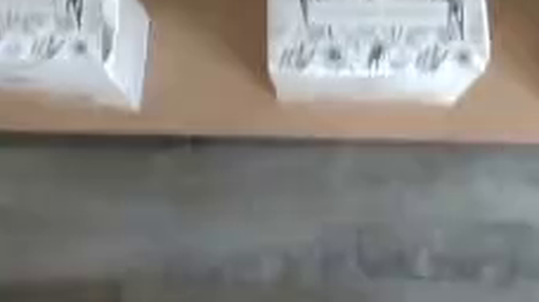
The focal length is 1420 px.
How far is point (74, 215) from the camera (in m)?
1.019
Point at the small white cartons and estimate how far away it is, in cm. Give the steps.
Location: (377, 29)
Opposite edges: (267, 26), (489, 30)
Span in pixels = sqrt((489 - 267)^2 + (30 - 26)^2) = 222 px
Physical span ≈ 12.4 cm
Depth = focal length * physical span / span in pixels = 1420 * 12.4 / 222 = 79.3 cm
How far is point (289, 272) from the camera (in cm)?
101.5
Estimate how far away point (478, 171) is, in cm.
103.1
